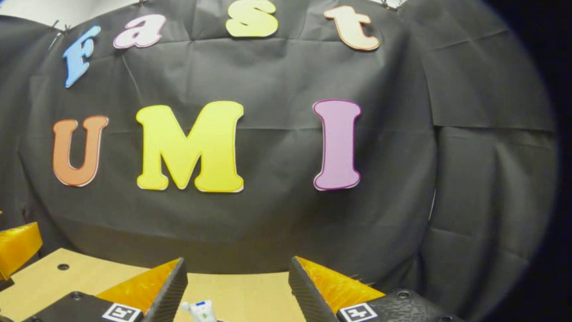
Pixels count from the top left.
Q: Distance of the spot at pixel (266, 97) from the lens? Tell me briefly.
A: Around 64.9 centimetres.
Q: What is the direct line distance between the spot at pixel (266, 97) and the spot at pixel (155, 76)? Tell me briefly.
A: About 40.1 centimetres, straight-line.
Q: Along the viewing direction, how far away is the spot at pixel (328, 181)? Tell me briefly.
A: About 65.7 centimetres.
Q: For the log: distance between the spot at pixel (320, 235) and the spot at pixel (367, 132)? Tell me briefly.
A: Approximately 42.1 centimetres.
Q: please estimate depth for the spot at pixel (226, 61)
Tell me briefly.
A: 63.5 centimetres, roughly.
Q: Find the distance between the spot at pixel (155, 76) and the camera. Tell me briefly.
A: It's roughly 58.4 centimetres from the lens.
